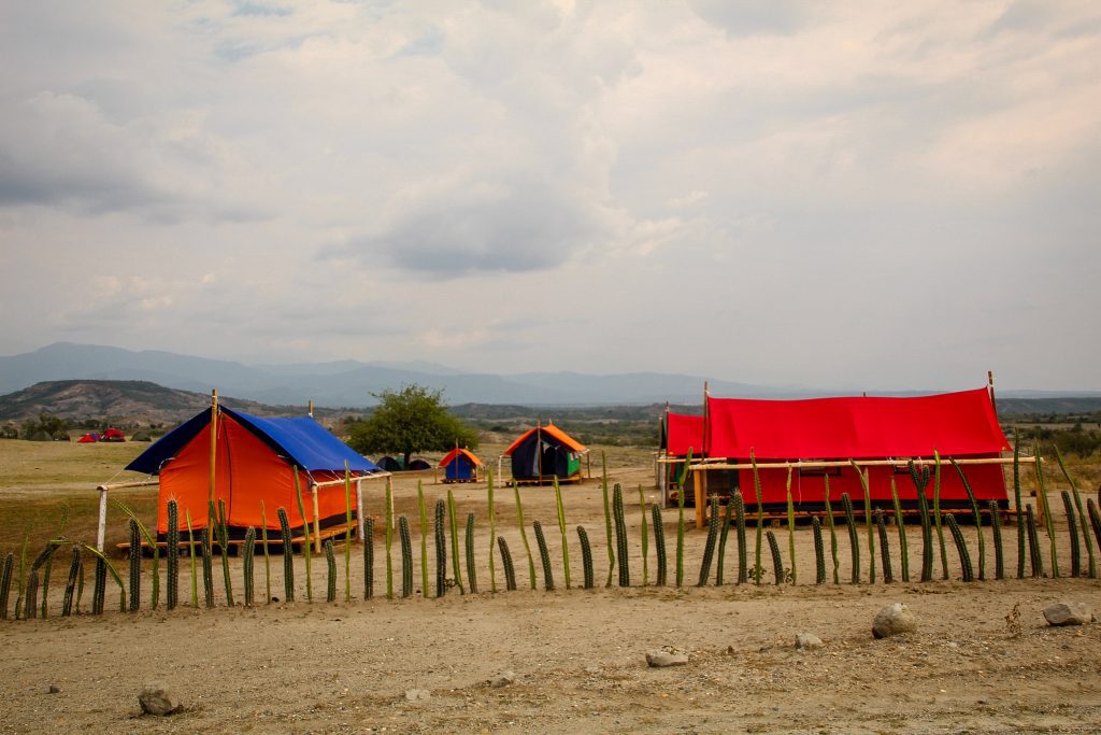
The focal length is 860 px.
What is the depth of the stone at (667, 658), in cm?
696.9
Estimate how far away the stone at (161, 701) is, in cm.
625.8
